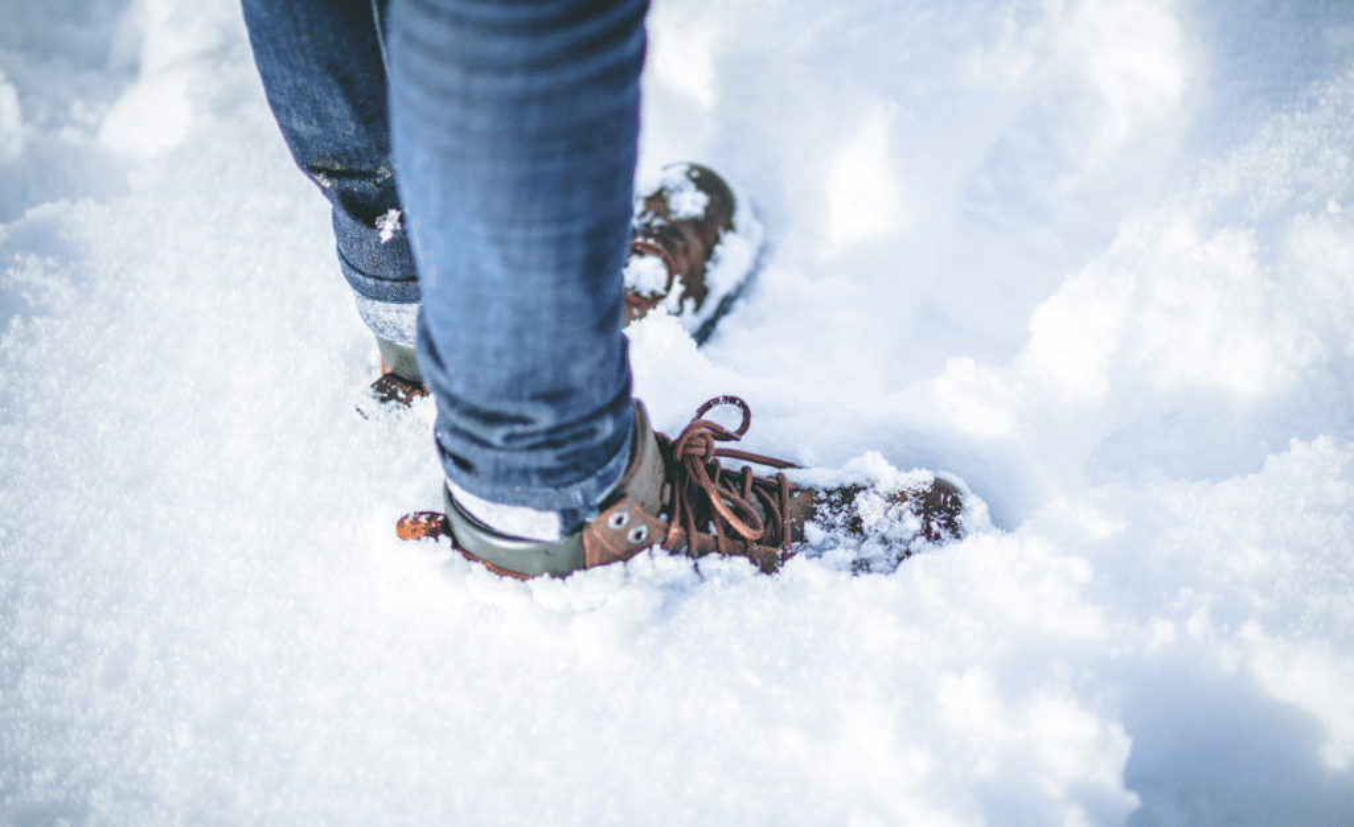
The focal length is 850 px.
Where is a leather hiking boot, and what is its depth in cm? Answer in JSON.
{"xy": [718, 510], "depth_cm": 42.2}
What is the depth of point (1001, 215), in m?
0.598
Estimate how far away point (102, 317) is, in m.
0.554
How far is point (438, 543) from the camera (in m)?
0.428
